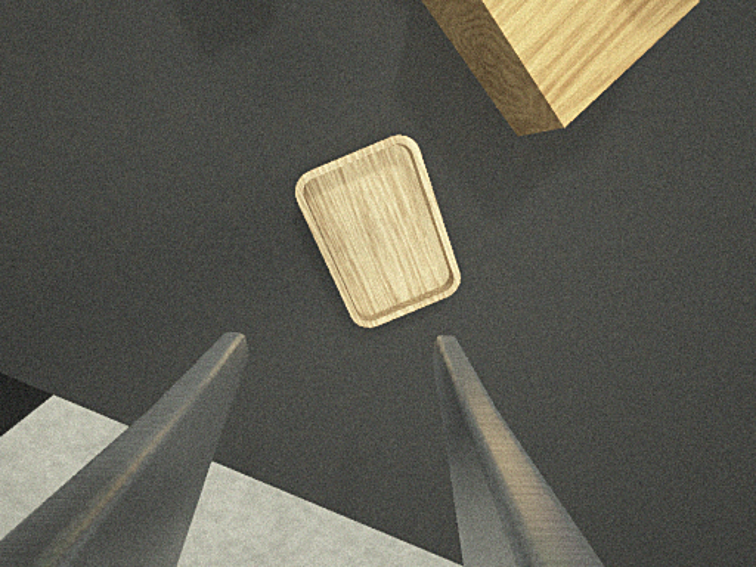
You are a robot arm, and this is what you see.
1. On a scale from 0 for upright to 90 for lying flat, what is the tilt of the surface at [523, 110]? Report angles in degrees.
Approximately 0°.
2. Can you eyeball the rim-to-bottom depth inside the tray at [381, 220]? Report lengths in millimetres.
Approximately 10 mm.
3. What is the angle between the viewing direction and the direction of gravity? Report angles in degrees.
Approximately 19°.
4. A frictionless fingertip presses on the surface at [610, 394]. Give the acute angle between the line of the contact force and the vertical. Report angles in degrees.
Approximately 0°.
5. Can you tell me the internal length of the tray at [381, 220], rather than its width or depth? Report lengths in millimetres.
Approximately 91 mm.
